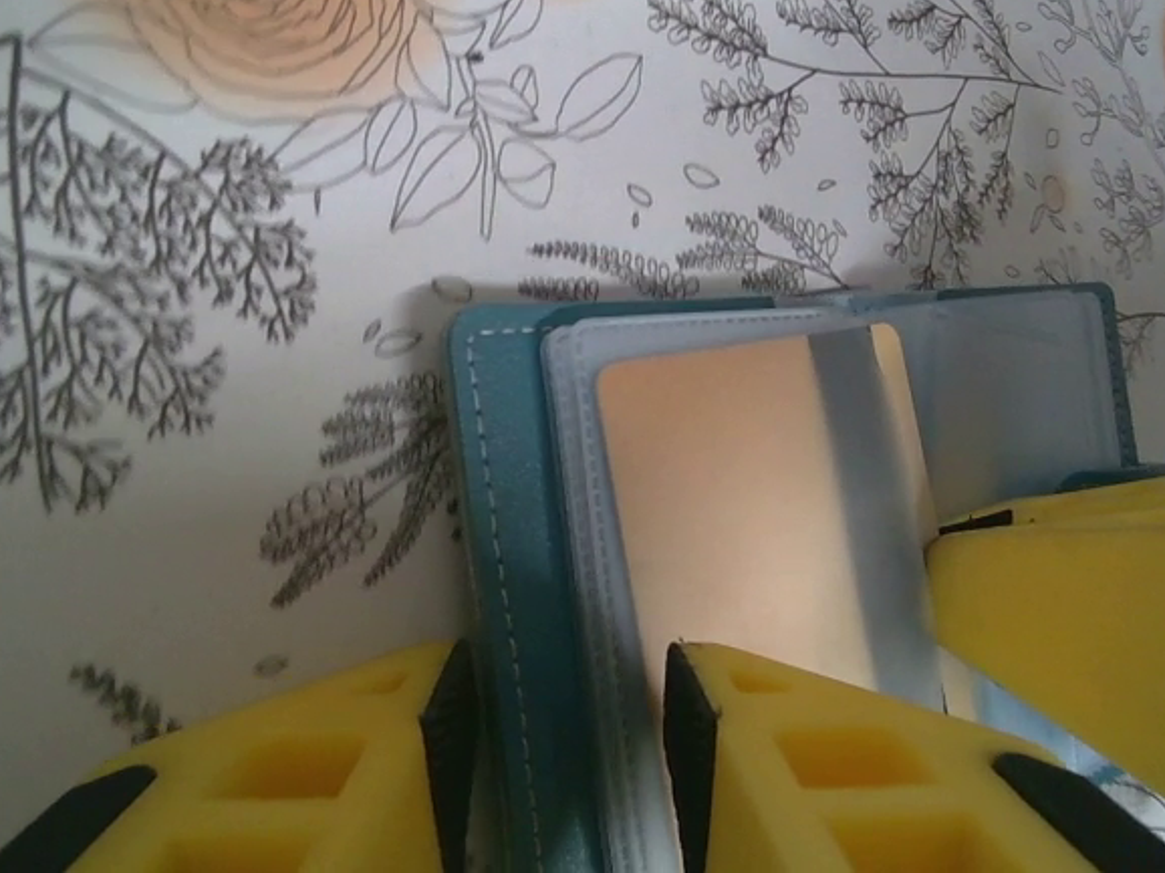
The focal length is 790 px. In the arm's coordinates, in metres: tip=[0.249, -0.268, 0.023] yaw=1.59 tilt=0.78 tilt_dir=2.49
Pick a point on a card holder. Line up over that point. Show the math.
Card holder: at (506, 511)
Where the gripper would land: (572, 677)
Error right in the image ≈ -0.009 m
Error up in the image ≈ 0.020 m
Image right, in the arm's axes = (cos(yaw), sin(yaw)) = (cos(1.59), sin(1.59)) = (-0.019, 1.000)
Image up, in the arm's axes = (-sin(yaw), cos(yaw)) = (-1.000, -0.019)
Move = error right × image right + error up × image up = -0.009 × (-0.019, 1.000) + 0.020 × (-1.000, -0.019) = (-0.020, -0.009) m
Target = tip + move = (0.249, -0.268) + (-0.020, -0.009) = (0.229, -0.277) m
Distance to move = √((-0.020)² + (-0.009)²) = 0.022 m
Already lined up (within 0.02 m)? 0.022 ≥ 0.02, so no
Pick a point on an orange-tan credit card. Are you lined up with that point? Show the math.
Orange-tan credit card: at (752, 511)
Where the gripper would land: (572, 677)
Error right in the image ≈ 0.026 m
Error up in the image ≈ 0.019 m
Image right, in the arm's axes = (cos(yaw), sin(yaw)) = (cos(1.59), sin(1.59)) = (-0.019, 1.000)
Image up, in the arm's axes = (-sin(yaw), cos(yaw)) = (-1.000, -0.019)
Move = error right × image right + error up × image up = 0.026 × (-0.019, 1.000) + 0.019 × (-1.000, -0.019) = (-0.019, 0.026) m
Target = tip + move = (0.249, -0.268) + (-0.019, 0.026) = (0.230, -0.242) m
Distance to move = √((-0.019)² + 0.026²) = 0.032 m
Lined up (within 0.02 m)? 0.032 ≥ 0.02, so no
